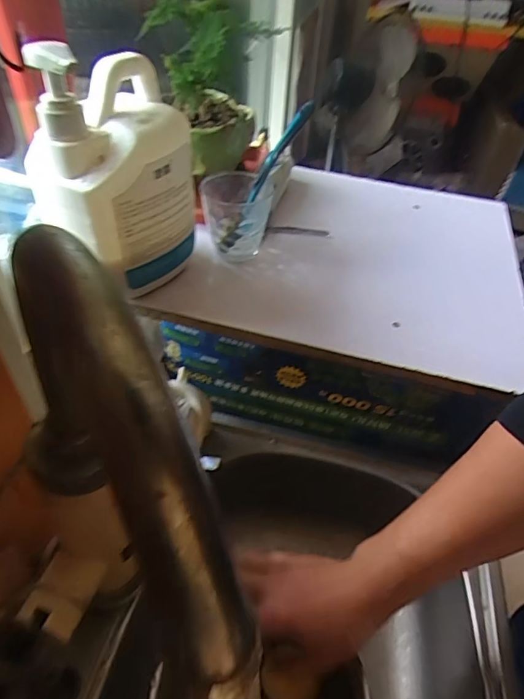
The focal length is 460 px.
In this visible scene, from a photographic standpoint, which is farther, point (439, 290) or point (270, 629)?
point (439, 290)

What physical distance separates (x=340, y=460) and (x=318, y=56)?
1.182 m

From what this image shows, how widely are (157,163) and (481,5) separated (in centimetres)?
127.0

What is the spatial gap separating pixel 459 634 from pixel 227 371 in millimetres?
374

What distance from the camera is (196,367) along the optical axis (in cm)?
59.5

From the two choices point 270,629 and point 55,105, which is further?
point 270,629

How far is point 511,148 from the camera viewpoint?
175.2 centimetres

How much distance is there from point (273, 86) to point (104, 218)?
778 mm

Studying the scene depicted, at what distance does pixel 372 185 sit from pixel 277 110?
1.881 feet

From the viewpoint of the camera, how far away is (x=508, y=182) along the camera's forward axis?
1693 mm

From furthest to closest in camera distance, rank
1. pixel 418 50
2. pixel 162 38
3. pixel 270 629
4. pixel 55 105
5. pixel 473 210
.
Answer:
pixel 418 50
pixel 473 210
pixel 162 38
pixel 270 629
pixel 55 105

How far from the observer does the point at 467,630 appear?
0.456 metres

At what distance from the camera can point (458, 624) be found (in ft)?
1.529

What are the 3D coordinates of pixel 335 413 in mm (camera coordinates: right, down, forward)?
(91, 79, 570)

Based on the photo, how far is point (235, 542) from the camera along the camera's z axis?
2.104ft

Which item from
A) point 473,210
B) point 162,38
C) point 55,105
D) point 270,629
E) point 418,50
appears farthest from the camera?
point 418,50

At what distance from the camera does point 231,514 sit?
2.103ft

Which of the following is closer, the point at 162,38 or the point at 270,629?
the point at 270,629

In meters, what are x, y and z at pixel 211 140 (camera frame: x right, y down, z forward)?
(-0.058, -0.238, 0.524)

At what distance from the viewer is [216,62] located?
0.460 metres

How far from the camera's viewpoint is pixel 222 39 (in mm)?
443

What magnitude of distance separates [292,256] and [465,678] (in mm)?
470

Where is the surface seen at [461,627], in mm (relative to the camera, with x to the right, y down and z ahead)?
(201, 280, 462)
